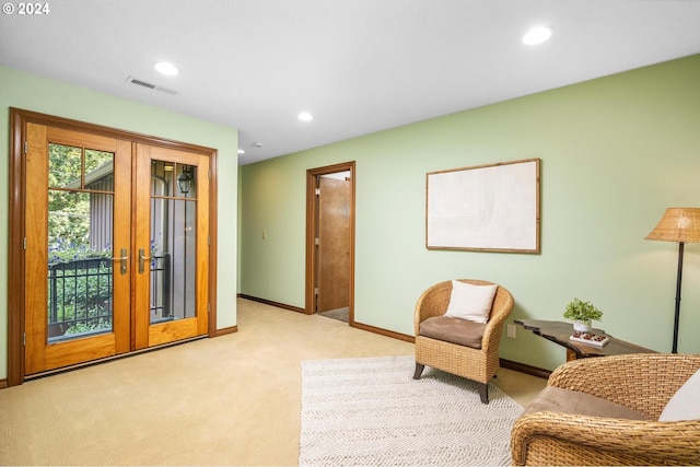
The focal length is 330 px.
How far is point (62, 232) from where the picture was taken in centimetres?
287

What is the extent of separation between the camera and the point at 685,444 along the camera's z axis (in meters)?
0.96

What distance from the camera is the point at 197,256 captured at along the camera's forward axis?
377 centimetres

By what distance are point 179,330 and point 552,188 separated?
3.95m

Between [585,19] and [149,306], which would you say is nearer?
[585,19]

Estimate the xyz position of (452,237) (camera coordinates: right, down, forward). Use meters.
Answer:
(1.07, 0.05, 3.50)

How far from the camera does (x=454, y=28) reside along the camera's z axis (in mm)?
2055

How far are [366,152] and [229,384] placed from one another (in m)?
3.03

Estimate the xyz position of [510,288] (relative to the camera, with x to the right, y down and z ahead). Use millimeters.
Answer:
(1490, 509, 3109)

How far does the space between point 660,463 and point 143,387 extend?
307 cm

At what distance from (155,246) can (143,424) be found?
186 cm

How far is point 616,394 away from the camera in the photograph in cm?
154

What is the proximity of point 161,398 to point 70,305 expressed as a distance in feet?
4.31

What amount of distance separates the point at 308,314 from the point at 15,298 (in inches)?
126

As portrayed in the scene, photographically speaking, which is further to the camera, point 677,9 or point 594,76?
point 594,76

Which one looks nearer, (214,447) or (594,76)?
(214,447)

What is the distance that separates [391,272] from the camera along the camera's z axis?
13.4 ft

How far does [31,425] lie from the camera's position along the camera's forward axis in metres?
2.08

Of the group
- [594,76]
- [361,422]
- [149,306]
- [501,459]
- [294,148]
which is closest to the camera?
[501,459]

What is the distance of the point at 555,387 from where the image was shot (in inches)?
63.2

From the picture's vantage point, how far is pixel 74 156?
2.93 m

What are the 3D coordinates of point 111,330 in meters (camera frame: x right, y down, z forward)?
(-2.26, 0.92, 3.16)

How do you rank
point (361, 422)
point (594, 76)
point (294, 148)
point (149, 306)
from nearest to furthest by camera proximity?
point (361, 422), point (594, 76), point (149, 306), point (294, 148)
